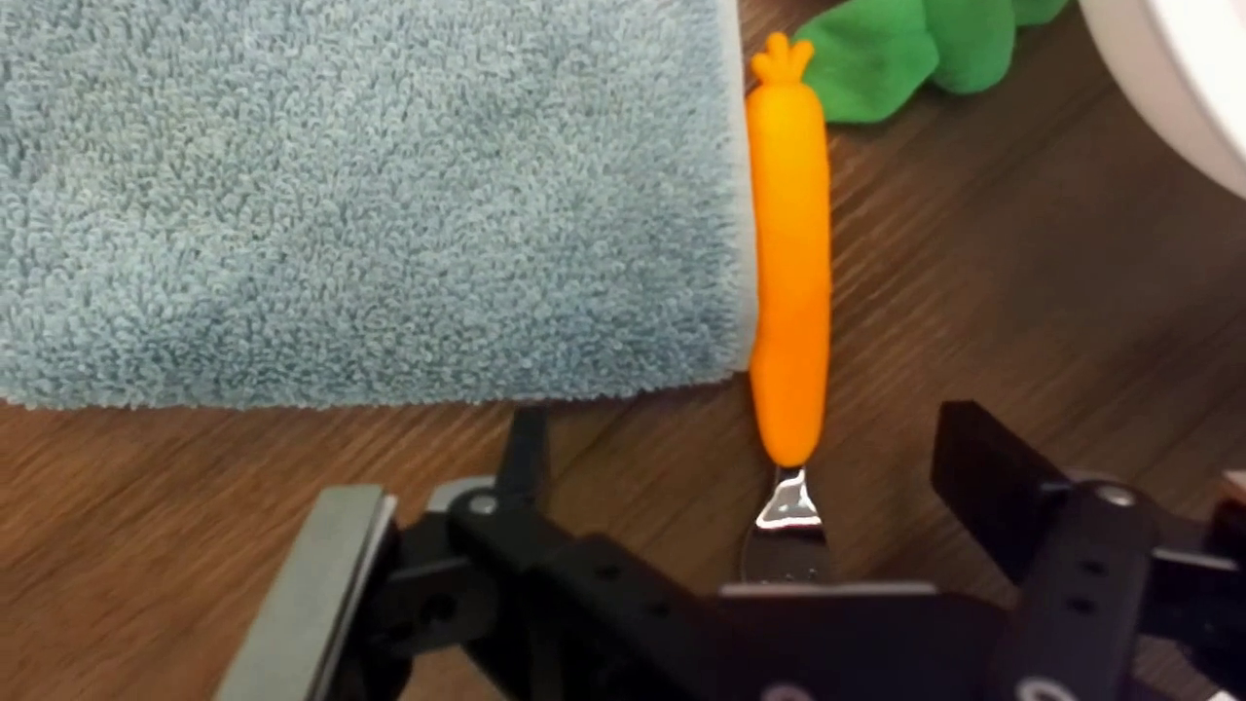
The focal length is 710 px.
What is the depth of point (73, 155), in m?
0.155
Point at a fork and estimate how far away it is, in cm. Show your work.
Location: (791, 273)
Edge pixels: (759, 307), (830, 308)
Size in the image = √((830 − 759)² + (308 − 307)²) = 71 px
Real size ≈ 1.8 cm
Distance = focal length × real size / size in the image = 710 × 1.8 / 71 = 18.0 cm
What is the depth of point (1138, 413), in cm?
18.5
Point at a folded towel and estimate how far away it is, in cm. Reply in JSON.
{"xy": [370, 196], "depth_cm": 15.7}
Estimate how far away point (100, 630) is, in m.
0.183
